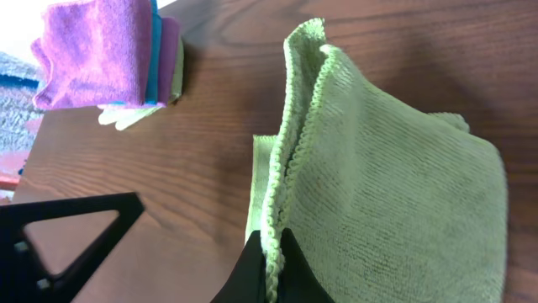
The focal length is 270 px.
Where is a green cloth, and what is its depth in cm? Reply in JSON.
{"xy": [395, 168], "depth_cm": 15.1}
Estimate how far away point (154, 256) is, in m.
0.30
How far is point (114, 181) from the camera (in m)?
0.40
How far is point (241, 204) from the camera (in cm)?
25.6
